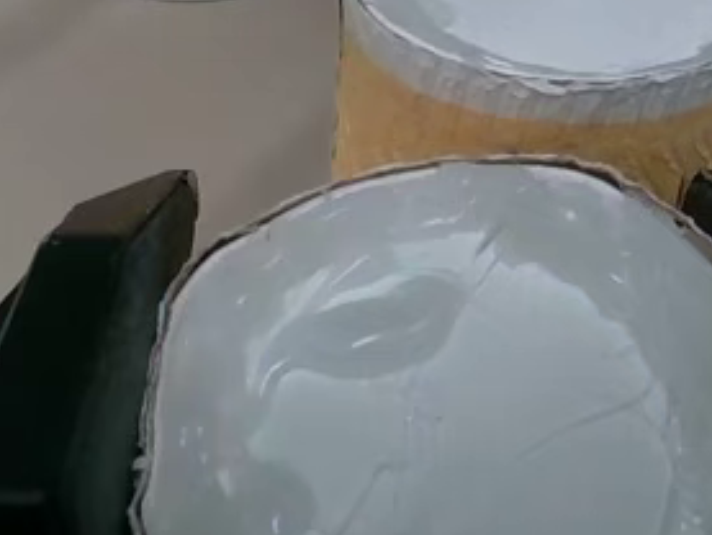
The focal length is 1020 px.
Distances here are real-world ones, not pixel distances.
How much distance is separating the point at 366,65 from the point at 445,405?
0.06m

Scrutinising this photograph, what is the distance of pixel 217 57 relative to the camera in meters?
0.23

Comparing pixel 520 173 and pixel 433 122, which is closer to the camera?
pixel 520 173

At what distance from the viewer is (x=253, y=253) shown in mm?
77

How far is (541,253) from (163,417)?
31 mm

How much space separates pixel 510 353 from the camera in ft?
0.24

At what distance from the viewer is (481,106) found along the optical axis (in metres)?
0.10

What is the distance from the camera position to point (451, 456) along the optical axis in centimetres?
6.8

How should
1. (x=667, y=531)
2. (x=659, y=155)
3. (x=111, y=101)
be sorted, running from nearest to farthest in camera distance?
1. (x=667, y=531)
2. (x=659, y=155)
3. (x=111, y=101)

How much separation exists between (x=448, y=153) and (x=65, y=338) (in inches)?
2.13

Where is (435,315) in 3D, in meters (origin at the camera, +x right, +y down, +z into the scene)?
(0.006, 0.003, 0.075)

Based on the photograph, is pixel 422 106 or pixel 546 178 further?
pixel 422 106

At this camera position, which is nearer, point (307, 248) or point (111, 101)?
point (307, 248)

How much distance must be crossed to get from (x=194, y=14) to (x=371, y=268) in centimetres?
18.2

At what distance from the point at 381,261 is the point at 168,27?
0.18m

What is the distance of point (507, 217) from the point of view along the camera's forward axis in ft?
0.27

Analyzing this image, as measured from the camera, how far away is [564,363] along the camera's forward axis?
7.2 centimetres

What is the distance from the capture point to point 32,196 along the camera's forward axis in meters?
0.21

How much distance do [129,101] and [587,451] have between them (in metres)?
0.18

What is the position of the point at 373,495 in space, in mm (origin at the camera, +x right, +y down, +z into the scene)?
(1, 14, 67)

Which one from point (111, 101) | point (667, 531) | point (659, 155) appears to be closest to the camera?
point (667, 531)

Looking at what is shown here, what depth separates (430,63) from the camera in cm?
10.6

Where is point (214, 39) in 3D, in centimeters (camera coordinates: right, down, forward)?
(-3.4, -5.4, 23.8)
